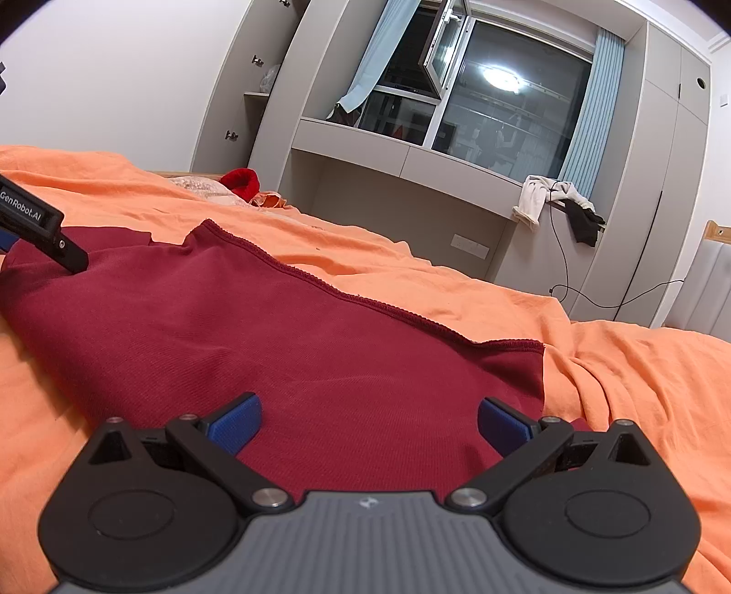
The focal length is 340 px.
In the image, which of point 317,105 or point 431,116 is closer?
point 317,105

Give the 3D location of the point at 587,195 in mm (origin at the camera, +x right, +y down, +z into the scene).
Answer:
(1401, -801, 1759)

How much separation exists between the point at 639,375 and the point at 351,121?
2099 millimetres

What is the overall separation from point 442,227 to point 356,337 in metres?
2.078

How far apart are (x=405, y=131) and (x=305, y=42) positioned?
1020 millimetres

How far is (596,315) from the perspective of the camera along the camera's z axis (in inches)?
61.05

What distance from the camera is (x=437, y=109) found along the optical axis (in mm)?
2060

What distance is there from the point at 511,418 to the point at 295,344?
0.552 feet

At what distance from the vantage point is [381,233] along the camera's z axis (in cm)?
230.9

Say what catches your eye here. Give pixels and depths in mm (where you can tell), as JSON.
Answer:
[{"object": "black cable", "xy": [607, 307]}, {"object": "large dark window", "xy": [507, 109]}, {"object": "cream garment", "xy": [532, 200], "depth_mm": 1466}, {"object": "open recessed alcove", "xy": [393, 200], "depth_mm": 2226}, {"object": "black garment", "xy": [583, 223], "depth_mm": 1434}]

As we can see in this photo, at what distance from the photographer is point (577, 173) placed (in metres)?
1.744

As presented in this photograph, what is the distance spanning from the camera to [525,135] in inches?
82.09

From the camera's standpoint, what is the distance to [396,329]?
300 mm

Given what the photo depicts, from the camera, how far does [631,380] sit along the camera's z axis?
32.1 centimetres

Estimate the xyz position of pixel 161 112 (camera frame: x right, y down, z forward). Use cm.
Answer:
(-114.5, -112.8, 132.7)

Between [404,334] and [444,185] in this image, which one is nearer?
[404,334]

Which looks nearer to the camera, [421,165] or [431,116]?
[421,165]

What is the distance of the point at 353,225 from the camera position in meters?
2.341
